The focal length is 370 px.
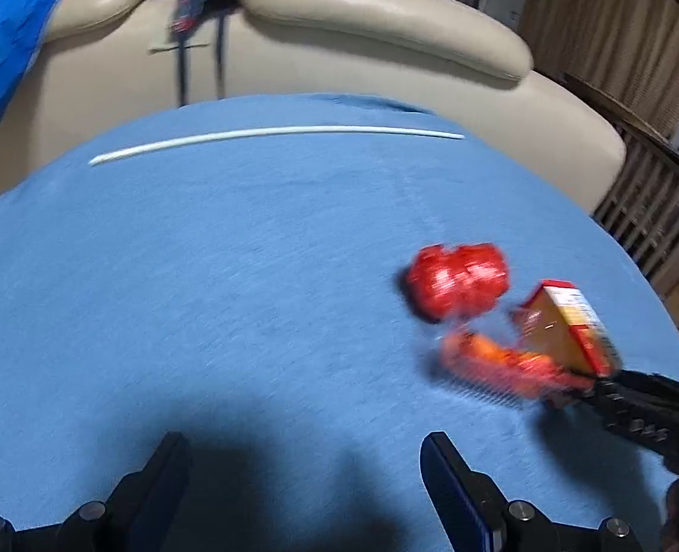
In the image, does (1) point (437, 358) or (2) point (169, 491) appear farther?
(1) point (437, 358)

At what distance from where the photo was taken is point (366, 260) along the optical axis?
0.928ft

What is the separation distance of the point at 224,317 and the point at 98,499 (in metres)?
0.127

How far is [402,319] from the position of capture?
0.805 feet

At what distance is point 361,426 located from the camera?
0.596ft

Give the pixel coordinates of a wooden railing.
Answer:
[663,217]

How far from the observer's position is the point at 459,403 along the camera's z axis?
0.676 ft

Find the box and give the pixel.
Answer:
(565,328)

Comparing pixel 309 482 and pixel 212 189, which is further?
pixel 212 189

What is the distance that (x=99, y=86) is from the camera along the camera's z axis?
520 millimetres

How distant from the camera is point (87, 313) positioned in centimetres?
19.1

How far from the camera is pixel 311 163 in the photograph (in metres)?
0.386

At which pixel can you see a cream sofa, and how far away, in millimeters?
(364, 38), 539 millimeters

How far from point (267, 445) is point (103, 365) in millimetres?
104

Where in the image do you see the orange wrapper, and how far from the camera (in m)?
(502, 364), 0.189 m

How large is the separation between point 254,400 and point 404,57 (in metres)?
0.618

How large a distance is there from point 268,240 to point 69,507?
222 mm

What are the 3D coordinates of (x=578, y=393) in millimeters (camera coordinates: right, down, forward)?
(153, 65, 187)

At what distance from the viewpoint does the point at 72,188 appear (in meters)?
0.285

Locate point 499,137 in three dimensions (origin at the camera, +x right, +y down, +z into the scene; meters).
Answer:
(0.322, -0.289, 0.656)

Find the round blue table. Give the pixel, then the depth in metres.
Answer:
(125, 301), 0.205 metres

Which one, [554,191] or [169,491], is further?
[554,191]

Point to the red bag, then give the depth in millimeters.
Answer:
(457, 283), 231 millimeters
